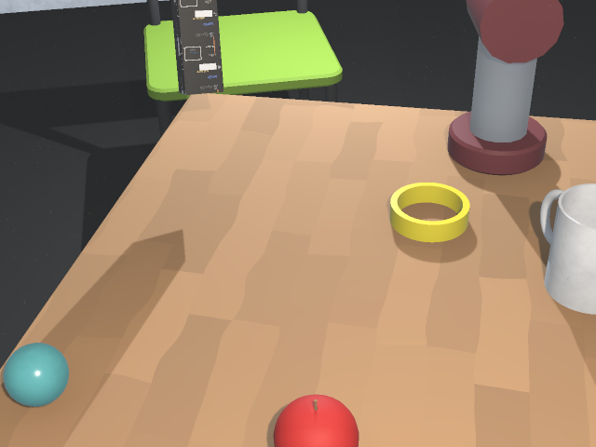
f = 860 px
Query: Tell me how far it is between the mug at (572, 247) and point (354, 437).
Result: 31.0 cm
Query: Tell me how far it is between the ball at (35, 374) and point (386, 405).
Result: 30.9 cm
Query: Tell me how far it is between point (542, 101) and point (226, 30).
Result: 117.7 cm
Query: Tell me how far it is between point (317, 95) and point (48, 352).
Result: 220.1 cm
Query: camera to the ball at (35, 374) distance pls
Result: 75.0 cm
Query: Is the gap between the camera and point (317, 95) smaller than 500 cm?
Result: Yes
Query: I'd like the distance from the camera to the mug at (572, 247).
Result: 84.4 cm
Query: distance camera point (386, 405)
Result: 77.4 cm
